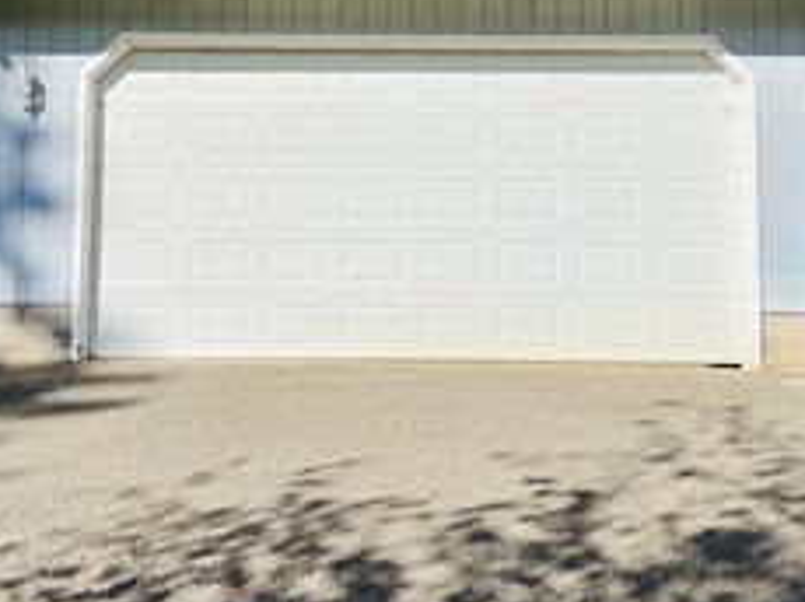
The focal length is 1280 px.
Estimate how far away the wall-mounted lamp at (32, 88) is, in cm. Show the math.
Opposite edges: (33, 68), (33, 117)
True size ≈ 33.9 cm
Size in the image = 117 - 68 = 49 px
Distance from the camera = focal length × true size / size in the image = 1280 × 33.9 / 49 = 885.6 cm
